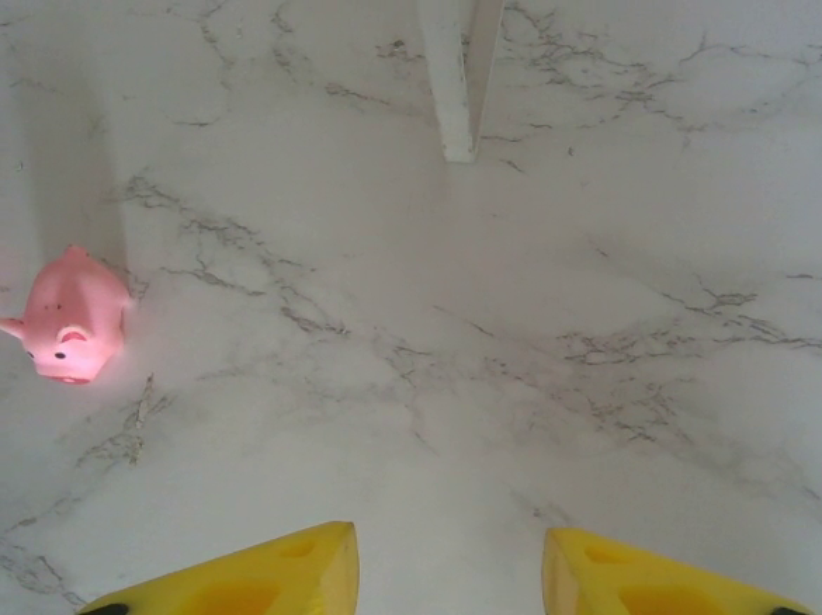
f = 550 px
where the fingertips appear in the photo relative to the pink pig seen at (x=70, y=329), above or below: Below.
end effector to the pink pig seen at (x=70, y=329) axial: 10 centimetres.
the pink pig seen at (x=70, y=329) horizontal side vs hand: Left.
